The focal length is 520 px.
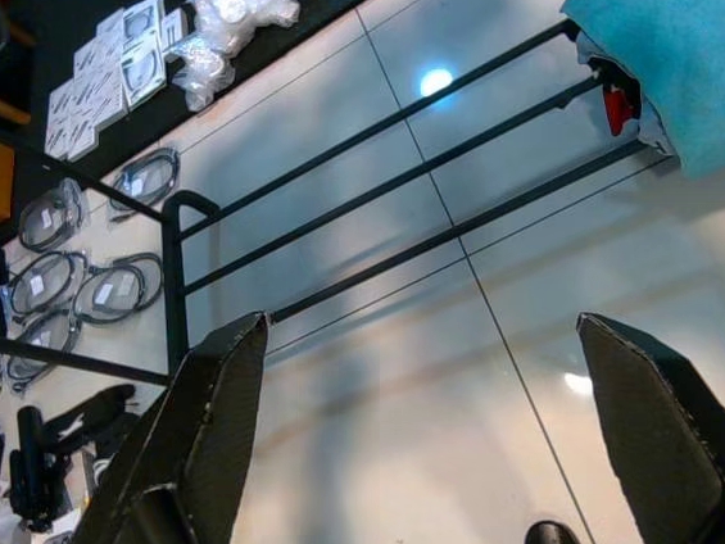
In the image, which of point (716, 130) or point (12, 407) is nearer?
point (716, 130)

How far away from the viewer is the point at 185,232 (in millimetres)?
873

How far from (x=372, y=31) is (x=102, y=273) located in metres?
0.695

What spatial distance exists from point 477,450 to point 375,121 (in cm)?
53.1

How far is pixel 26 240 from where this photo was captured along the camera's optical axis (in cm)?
117.6

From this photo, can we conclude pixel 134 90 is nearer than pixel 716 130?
No

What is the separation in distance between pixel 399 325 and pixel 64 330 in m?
0.689

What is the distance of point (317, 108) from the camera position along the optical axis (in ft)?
3.024

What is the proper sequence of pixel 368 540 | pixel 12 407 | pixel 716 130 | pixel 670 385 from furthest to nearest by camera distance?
1. pixel 12 407
2. pixel 368 540
3. pixel 716 130
4. pixel 670 385

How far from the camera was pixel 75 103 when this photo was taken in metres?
1.232

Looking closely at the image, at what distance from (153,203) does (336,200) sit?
421mm

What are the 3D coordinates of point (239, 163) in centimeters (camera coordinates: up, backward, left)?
(20.0, -96.9, 22.7)

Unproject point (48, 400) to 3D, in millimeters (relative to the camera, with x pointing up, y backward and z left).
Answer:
(-242, -1003, 590)

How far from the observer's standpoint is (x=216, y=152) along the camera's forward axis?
1011mm

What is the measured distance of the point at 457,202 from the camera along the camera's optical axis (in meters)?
0.760

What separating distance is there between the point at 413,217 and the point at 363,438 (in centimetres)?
33.0

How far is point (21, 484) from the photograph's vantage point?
0.887 m

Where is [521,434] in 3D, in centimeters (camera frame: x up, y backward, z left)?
(-20.6, -66.0, -20.2)

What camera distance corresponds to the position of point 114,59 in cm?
120.8

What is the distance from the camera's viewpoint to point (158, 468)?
71 mm

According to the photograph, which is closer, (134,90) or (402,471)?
(402,471)

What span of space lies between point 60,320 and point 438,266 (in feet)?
2.518

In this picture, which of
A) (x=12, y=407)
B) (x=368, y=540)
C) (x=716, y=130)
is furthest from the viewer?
(x=12, y=407)
